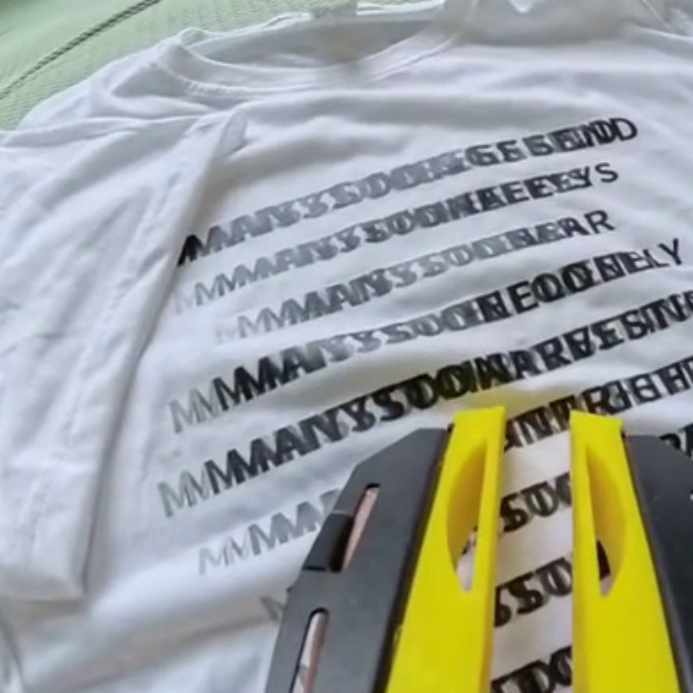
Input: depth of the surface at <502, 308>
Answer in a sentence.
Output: Looking through the camera, the surface at <502, 308> is about 0.23 m away.
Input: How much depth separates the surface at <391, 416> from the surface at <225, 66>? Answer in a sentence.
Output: Compared with the surface at <391, 416>, the surface at <225, 66> is farther from the lens by 0.16 m.
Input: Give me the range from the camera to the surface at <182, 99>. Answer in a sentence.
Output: The photo places the surface at <182, 99> at a depth of 0.35 m.
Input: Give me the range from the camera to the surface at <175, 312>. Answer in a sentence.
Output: The distance between the camera and the surface at <175, 312> comes out to 0.26 m.
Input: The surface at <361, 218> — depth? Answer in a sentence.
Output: The surface at <361, 218> lies at roughly 0.27 m from the camera.
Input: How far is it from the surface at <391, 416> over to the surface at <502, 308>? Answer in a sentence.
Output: From the surface at <391, 416> to the surface at <502, 308> it is 0.07 m.
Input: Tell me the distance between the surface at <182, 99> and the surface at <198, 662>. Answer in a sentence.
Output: Measured point to point, the surface at <182, 99> and the surface at <198, 662> are 0.35 m apart.
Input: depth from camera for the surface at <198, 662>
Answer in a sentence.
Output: From the lens, the surface at <198, 662> is about 0.18 m away.
